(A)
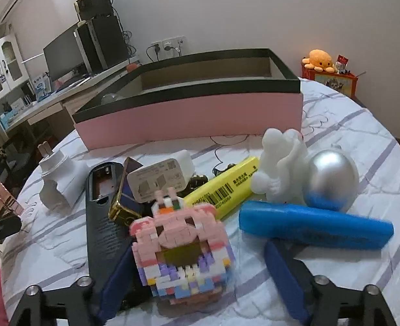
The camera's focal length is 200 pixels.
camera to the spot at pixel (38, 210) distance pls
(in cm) about 17.8 cm
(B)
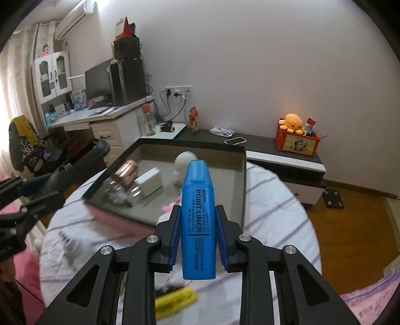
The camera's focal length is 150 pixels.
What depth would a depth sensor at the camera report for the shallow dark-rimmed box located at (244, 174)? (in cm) about 27.9 cm
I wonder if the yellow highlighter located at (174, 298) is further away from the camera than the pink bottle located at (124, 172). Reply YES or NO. NO
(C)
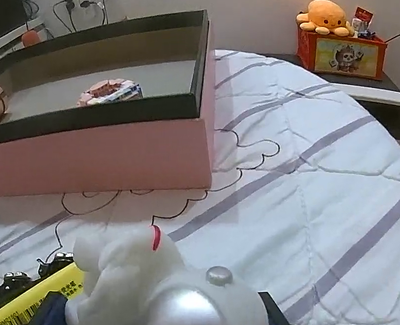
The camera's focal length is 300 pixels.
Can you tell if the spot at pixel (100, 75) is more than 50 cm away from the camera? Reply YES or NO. NO
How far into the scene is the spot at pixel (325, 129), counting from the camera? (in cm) about 21.2 cm
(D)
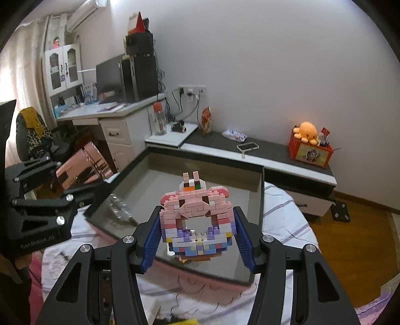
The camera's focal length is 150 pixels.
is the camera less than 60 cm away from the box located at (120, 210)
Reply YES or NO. YES
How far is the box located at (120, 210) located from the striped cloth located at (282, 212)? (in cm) about 31.2 cm
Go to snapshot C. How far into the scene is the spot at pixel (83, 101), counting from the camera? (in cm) about 23.5 cm
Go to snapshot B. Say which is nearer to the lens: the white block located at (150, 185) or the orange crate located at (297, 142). the white block
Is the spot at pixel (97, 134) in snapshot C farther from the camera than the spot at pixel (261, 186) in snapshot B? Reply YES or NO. NO
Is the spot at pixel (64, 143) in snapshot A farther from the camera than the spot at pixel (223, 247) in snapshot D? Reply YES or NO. YES
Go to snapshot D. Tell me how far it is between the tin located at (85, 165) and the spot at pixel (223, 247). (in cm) about 13.7 cm
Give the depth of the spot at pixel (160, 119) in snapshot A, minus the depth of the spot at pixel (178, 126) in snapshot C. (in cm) 6.1 cm
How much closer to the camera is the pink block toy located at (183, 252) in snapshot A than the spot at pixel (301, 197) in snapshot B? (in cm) 89.5 cm
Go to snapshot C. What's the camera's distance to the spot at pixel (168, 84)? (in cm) about 29.3 cm
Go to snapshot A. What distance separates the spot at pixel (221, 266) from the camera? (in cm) about 8.2 cm
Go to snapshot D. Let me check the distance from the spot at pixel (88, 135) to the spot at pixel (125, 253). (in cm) about 256.5 cm
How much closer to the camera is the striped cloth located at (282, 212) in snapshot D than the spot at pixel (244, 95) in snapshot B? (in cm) 80.0 cm
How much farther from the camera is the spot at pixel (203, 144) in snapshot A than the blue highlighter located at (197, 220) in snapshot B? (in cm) 10.3 cm
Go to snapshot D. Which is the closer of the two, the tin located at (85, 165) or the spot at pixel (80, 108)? the tin located at (85, 165)
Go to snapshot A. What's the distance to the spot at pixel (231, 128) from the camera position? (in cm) about 20.5 cm
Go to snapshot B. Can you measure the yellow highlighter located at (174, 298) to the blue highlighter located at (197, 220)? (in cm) about 12.9 cm
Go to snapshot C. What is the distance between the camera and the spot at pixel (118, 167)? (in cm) about 17.1 cm
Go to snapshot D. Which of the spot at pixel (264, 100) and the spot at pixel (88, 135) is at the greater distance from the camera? the spot at pixel (88, 135)
